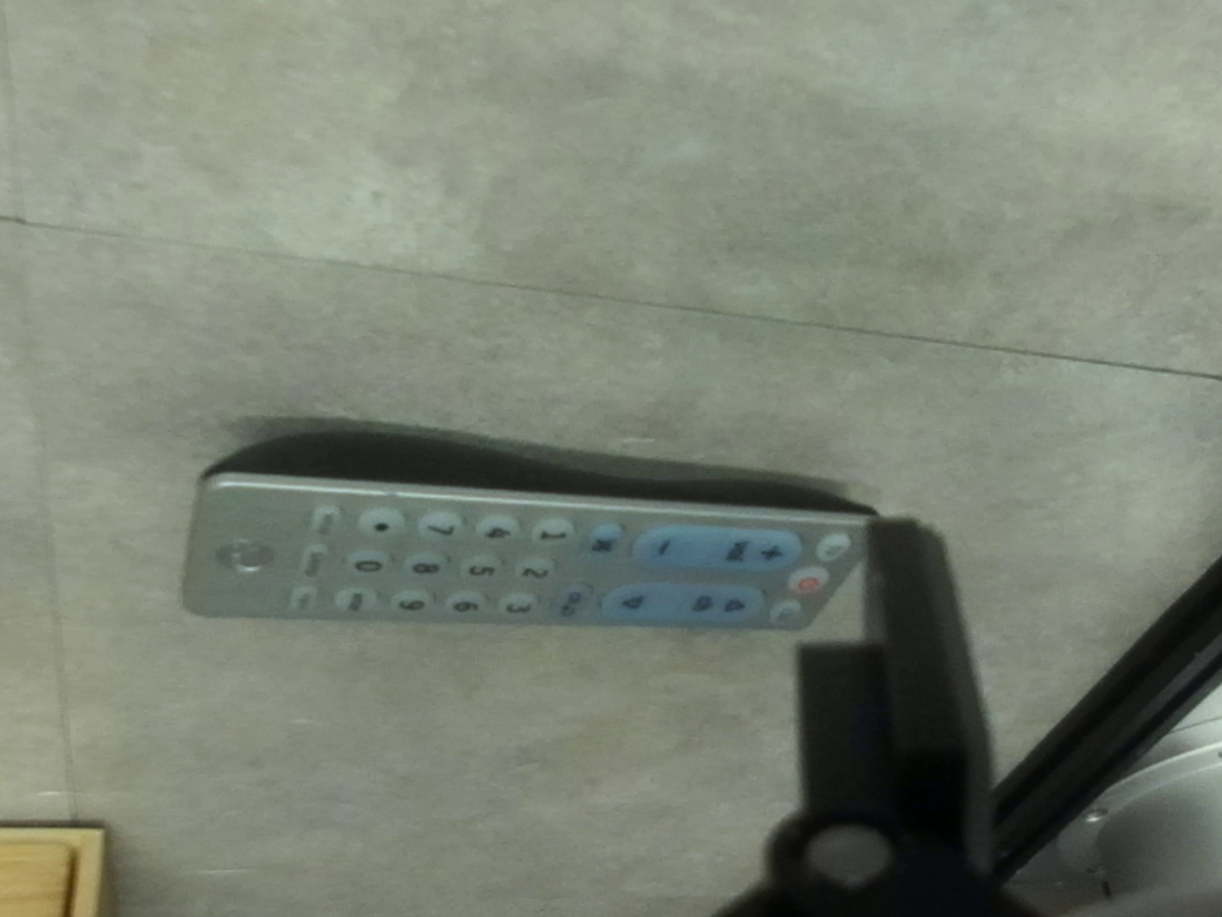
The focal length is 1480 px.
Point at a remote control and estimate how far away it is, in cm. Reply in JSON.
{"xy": [361, 525], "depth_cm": 30.3}
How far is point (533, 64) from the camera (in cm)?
25.0
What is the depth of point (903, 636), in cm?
12.8
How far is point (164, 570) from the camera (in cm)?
34.9
